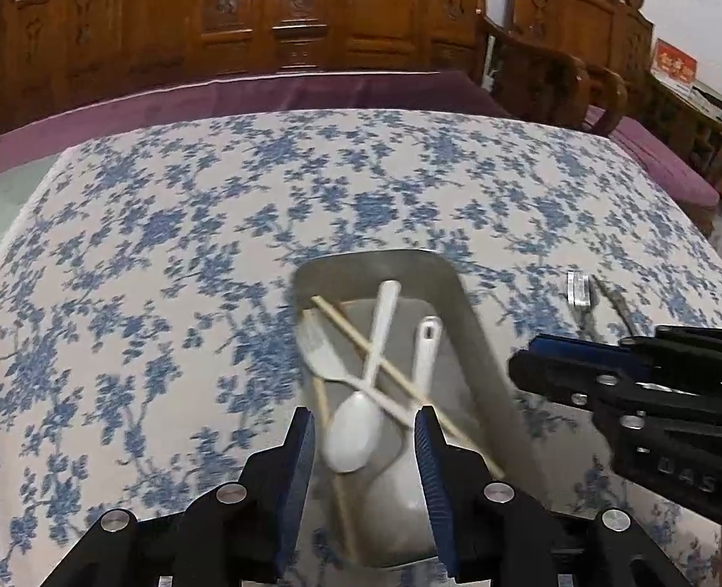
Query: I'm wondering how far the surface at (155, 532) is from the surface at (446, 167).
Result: 50.9 cm
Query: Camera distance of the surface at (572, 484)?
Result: 23.4 cm
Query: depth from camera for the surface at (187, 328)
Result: 30.0 cm
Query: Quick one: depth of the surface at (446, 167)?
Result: 49.7 cm
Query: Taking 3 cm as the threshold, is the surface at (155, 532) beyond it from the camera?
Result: yes
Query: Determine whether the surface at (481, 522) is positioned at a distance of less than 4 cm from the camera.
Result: no
